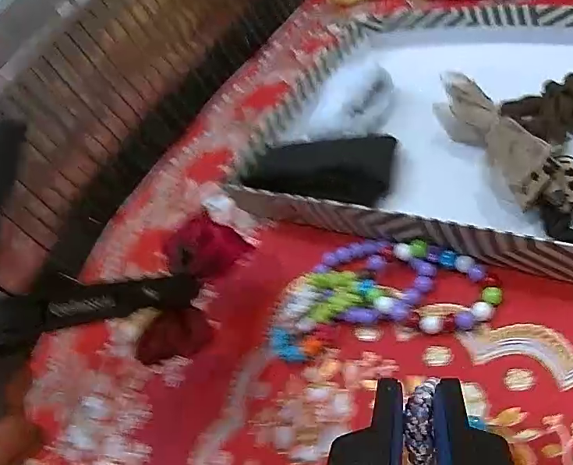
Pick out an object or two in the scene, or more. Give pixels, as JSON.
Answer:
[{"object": "braided bracelet", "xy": [425, 458]}]

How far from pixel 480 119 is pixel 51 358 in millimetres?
462

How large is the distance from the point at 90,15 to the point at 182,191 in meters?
0.31

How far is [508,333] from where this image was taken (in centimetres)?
21.6

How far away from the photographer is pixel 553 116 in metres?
0.26

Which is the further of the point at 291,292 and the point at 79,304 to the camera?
the point at 291,292

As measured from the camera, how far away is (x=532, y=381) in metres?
0.20

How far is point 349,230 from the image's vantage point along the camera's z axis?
1.001ft

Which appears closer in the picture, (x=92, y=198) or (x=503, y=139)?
(x=503, y=139)

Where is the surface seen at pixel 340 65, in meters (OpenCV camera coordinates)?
(0.045, -0.161, 0.441)

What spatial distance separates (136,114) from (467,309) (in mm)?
563

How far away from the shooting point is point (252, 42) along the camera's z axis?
76.0cm

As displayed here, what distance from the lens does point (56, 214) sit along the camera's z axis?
0.60 m

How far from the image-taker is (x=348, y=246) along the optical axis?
300 mm

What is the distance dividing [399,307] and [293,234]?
123mm

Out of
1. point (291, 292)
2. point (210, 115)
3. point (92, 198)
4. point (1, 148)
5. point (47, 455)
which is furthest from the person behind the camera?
point (92, 198)

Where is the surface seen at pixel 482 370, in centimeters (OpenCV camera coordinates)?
(9.4, 6.7, 21.2)

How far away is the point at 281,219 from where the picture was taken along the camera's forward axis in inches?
14.06
